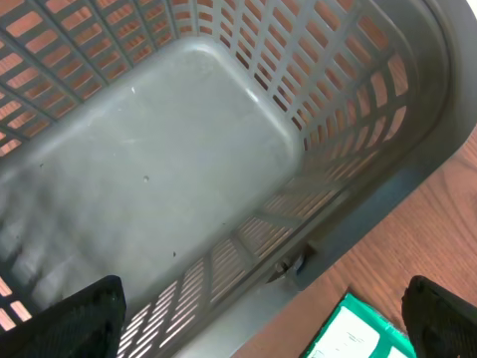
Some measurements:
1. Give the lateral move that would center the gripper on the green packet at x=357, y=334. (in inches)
Best guess: 4.7 inches right.
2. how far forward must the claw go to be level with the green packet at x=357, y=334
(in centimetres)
Approximately 20.9 centimetres.
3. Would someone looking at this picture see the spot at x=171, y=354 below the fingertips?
Yes.
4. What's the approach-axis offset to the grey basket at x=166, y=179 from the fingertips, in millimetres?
294 millimetres along the approach axis.
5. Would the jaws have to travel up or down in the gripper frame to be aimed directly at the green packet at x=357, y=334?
Go down.
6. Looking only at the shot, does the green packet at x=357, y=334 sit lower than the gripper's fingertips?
Yes.
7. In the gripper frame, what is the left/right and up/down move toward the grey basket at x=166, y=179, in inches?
Move 4.8 inches left and 4.2 inches down.
